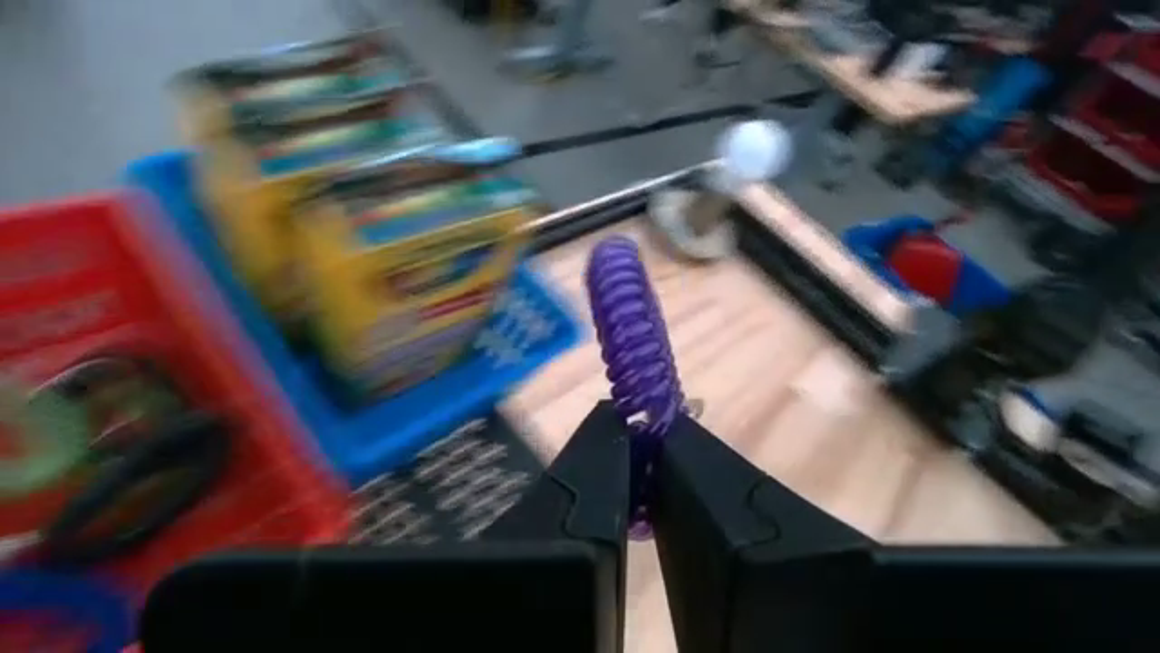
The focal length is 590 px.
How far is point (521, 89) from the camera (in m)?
2.58
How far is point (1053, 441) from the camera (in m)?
0.61
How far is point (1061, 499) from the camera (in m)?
0.57
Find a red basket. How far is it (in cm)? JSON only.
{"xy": [106, 291], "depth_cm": 21.8}
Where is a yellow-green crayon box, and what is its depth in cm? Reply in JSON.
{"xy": [408, 253], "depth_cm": 19.2}
